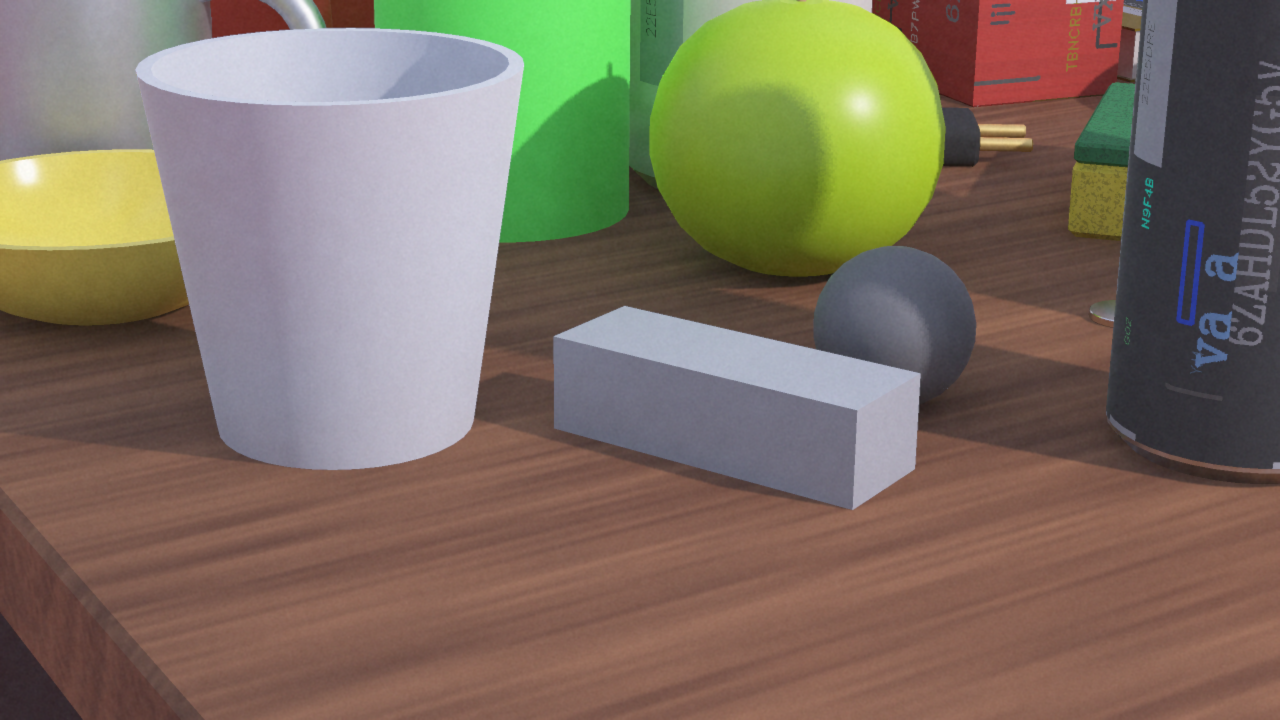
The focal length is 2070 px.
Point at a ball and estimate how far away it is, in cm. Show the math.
Pixel: (899, 315)
Edges: (829, 278), (970, 353)
Apparent span = √((970 - 829)² + (353 - 278)²) = 160 px
True span ≈ 3.4 cm
Depth = focal length · true span / apparent span = 2070 · 3.4 / 160 = 44.0 cm
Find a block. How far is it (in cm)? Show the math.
Pixel: (738, 404)
Edges: (554, 365), (915, 448)
Apparent span = √((915 - 554)² + (448 - 365)²) = 370 px
True span ≈ 7.8 cm
Depth = focal length · true span / apparent span = 2070 · 7.8 / 370 = 43.6 cm
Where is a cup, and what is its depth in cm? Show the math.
Pixel: (336, 231)
Edges: (177, 249), (497, 249)
Apparent span = 497 - 177 = 320 px
True span ≈ 6.4 cm
Depth = focal length · true span / apparent span = 2070 · 6.4 / 320 = 41.4 cm
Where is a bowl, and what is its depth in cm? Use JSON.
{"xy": [87, 216], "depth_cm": 55.3}
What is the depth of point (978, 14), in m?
0.731
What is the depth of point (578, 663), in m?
0.343
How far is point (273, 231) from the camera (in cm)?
39.7
